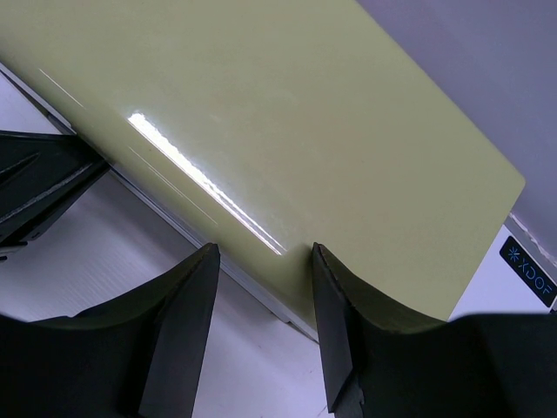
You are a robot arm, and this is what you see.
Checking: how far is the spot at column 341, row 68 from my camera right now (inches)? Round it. 7 inches
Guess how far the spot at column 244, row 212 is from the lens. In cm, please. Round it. 15 centimeters
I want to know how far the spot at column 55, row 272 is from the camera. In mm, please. 302 millimeters
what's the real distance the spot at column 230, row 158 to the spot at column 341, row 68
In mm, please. 73 millimeters
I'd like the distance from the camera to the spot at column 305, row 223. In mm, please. 153 millimeters
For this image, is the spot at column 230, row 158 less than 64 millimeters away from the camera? no
